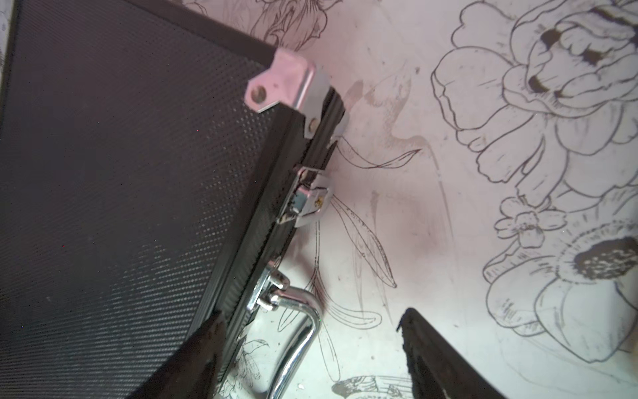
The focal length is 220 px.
- gripper centering move for the chrome handle at <307, 336>: Left: 0.5 cm, then down: 5.0 cm.
- gripper centering move for the silver latch at <311, 203>: Left: 0.2 cm, then up: 3.7 cm.
- the chrome handle at <307, 336> camera range: 14.2 cm.
- axial distance tip to the silver latch at <311, 203>: 3.2 cm.
